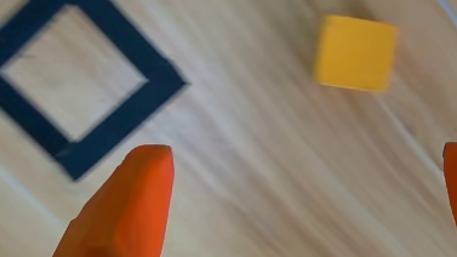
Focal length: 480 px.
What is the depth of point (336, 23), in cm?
25.8
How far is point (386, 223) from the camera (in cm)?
33.0
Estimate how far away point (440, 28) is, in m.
0.300
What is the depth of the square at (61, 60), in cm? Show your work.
Actual size ~ 9.8 cm
Endpoints: (16, 13), (131, 131)
Size in pixels = sqrt((131 - 16)**2 + (131 - 13)**2) = 165 px
Depth = focal length * actual size / size in pixels = 480 * 9.8 / 165 = 28.5 cm
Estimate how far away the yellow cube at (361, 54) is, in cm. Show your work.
Actual size ~ 4.2 cm
Endpoints: (319, 48), (393, 60)
Size in pixels = sqrt((393 - 319)**2 + (60 - 48)**2) = 75 px
Depth = focal length * actual size / size in pixels = 480 * 4.2 / 75 = 26.9 cm
